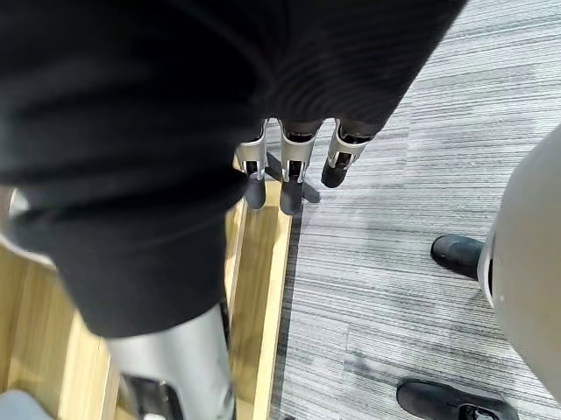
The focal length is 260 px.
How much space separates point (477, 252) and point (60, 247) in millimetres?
575

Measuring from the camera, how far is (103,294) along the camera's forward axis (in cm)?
5.5

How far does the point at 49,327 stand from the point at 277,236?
39.5 cm

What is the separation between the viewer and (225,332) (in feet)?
0.254

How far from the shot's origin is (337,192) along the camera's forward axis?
0.626 meters

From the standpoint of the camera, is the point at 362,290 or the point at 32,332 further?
the point at 362,290

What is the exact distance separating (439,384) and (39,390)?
0.625 m

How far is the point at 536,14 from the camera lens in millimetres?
483

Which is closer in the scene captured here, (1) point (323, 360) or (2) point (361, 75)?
(2) point (361, 75)

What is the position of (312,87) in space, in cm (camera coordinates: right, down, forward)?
(1.0, -3.4, 6.8)

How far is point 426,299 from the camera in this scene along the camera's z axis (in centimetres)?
51.1

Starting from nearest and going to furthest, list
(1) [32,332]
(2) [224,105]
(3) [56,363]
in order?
(2) [224,105] → (3) [56,363] → (1) [32,332]

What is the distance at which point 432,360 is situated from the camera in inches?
19.43

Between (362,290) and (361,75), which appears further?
(362,290)

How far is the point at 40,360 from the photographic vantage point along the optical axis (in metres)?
0.328

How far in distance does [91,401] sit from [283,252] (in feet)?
1.270

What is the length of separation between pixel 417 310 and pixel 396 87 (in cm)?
55.2

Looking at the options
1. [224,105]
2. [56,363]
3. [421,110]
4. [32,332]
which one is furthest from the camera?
[421,110]

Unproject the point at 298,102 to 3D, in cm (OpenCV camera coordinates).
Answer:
(0.7, -3.3, 7.4)

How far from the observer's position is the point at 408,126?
56.8 centimetres

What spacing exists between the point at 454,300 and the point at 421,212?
0.176m

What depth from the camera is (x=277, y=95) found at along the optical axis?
2.73 inches

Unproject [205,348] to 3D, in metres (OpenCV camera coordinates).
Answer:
(-0.017, 0.032, 0.067)
